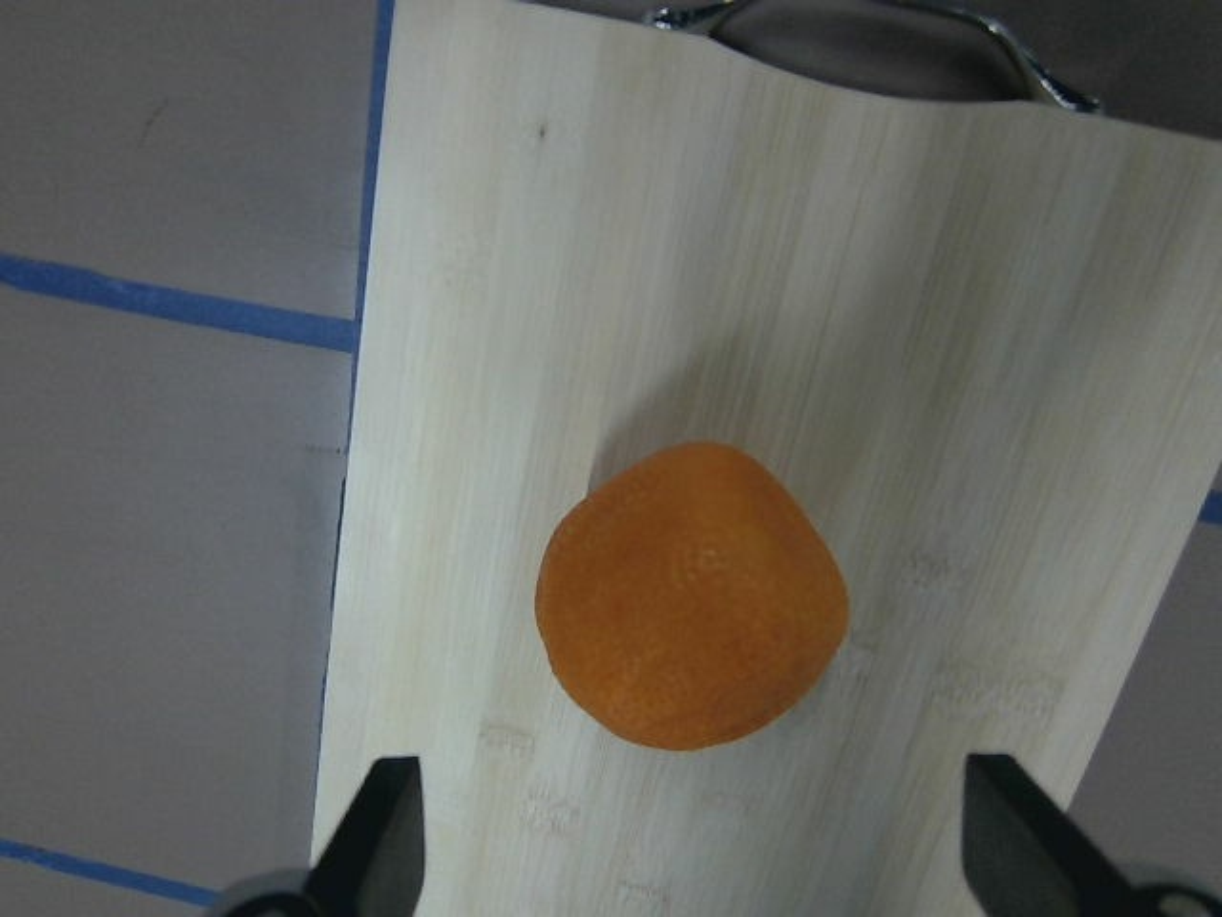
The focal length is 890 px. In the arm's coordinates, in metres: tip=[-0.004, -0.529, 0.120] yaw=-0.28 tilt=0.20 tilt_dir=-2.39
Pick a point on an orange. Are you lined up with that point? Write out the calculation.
Orange: pixel (694, 600)
Going straight down, the gripper lands at: (691, 665)
Gap right in the image ≈ 0.001 m
Gap up in the image ≈ 0.016 m
Image right, in the arm's axes = (cos(yaw), sin(yaw)) = (cos(-0.28), sin(-0.28)) = (0.961, -0.276)
Image up, in the arm's axes = (-sin(yaw), cos(yaw)) = (0.276, 0.961)
Move = gap right * image right + gap up * image up = 0.001 * (0.961, -0.276) + 0.016 * (0.276, 0.961) = (0.005, 0.015) m
New position = tip + move = (-0.004, -0.529) + (0.005, 0.015) = (0.001, -0.514) m
Length of the move = sqrt(0.005^2 + 0.015^2) = 0.016 m
Lined up (within 0.02 m)? 0.016 < 0.02, so yes
